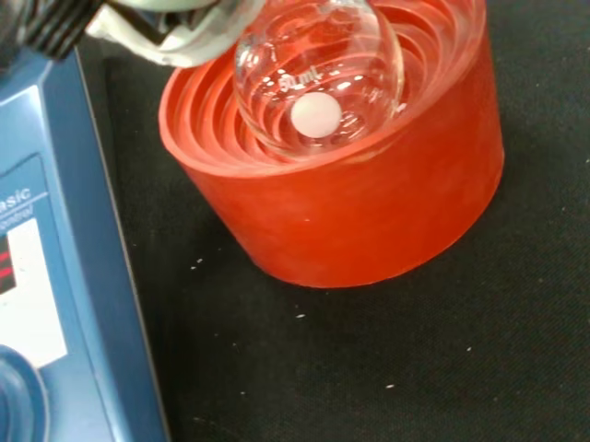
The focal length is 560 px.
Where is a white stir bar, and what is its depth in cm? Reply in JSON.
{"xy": [315, 114], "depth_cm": 14.6}
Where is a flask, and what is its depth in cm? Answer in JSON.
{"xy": [318, 69], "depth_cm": 14.7}
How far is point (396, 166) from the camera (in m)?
0.131
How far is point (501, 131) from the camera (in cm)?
18.0
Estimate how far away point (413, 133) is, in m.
0.127
